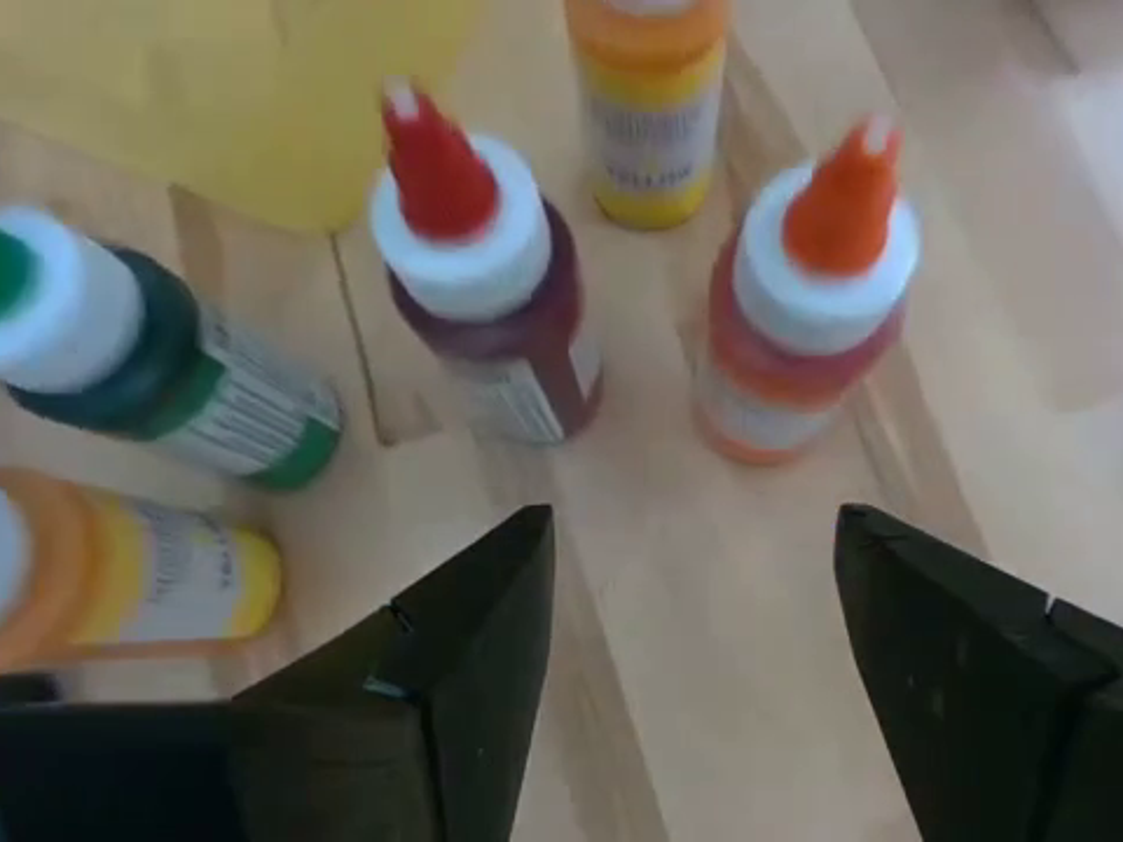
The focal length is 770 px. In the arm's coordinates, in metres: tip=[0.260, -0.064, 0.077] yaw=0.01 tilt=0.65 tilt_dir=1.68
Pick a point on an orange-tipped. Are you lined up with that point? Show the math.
Orange-tipped: pixel (808, 307)
Spot straight below the gripper: (705, 590)
Error right in the picture ≈ 0.015 m
Error up in the picture ≈ 0.035 m
Picture right, in the arm's axes = (cos(yaw), sin(yaw)) = (cos(0.01), sin(0.01)) = (1.000, 0.010)
Picture up, in the arm's axes = (-sin(yaw), cos(yaw)) = (-0.010, 1.000)
Move = error right × picture right + error up × picture up = 0.015 × (1.000, 0.010) + 0.035 × (-0.010, 1.000) = (0.015, 0.035) m
Target = tip + move = (0.260, -0.064) + (0.015, 0.035) = (0.275, -0.029) m
Length of the move = √(0.015² + 0.035²) = 0.038 m
Lined up (within 0.02 m)? 0.038 ≥ 0.02, so no
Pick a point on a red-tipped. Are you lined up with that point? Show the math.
Red-tipped: pixel (483, 281)
Spot straight below the gripper: (705, 590)
Error right in the picture ≈ -0.035 m
Error up in the picture ≈ 0.041 m
Picture right, in the arm's axes = (cos(yaw), sin(yaw)) = (cos(0.01), sin(0.01)) = (1.000, 0.010)
Picture up, in the arm's axes = (-sin(yaw), cos(yaw)) = (-0.010, 1.000)
Move = error right × picture right + error up × picture up = -0.035 × (1.000, 0.010) + 0.041 × (-0.010, 1.000) = (-0.035, 0.041) m
Target = tip + move = (0.260, -0.064) + (-0.035, 0.041) = (0.225, -0.023) m
Length of the move = √((-0.035)² + 0.041²) = 0.054 m
Lined up (within 0.02 m)? 0.054 ≥ 0.02, so no
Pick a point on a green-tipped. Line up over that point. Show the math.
Green-tipped: pixel (85, 340)
Spot straight below the gripper: (705, 590)
Error right in the picture ≈ -0.100 m
Error up in the picture ≈ 0.034 m
Picture right, in the arm's axes = (cos(yaw), sin(yaw)) = (cos(0.01), sin(0.01)) = (1.000, 0.010)
Picture up, in the arm's axes = (-sin(yaw), cos(yaw)) = (-0.010, 1.000)
Move = error right × picture right + error up × picture up = -0.100 × (1.000, 0.010) + 0.034 × (-0.010, 1.000) = (-0.100, 0.033) m
Target = tip + move = (0.260, -0.064) + (-0.100, 0.033) = (0.160, -0.031) m
Length of the move = √((-0.100)² + 0.033²) = 0.105 m
Already lined up (within 0.02 m)? 0.105 ≥ 0.02, so no
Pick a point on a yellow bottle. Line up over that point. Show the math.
Yellow bottle: pixel (59, 562)
Spot straight below the gripper: (705, 590)
Error right in the picture ≈ -0.109 m
Error up in the picture ≈ -0.001 m
Picture right, in the arm's axes = (cos(yaw), sin(yaw)) = (cos(0.01), sin(0.01)) = (1.000, 0.010)
Picture up, in the arm's axes = (-sin(yaw), cos(yaw)) = (-0.010, 1.000)
Move = error right × picture right + error up × picture up = -0.109 × (1.000, 0.010) + (-0.001) × (-0.010, 1.000) = (-0.109, -0.002) m
Target = tip + move = (0.260, -0.064) + (-0.109, -0.002) = (0.151, -0.066) m
Length of the move = √((-0.109)² + (-0.002)²) = 0.109 m
Already lined up (within 0.02 m)? 0.109 ≥ 0.02, so no
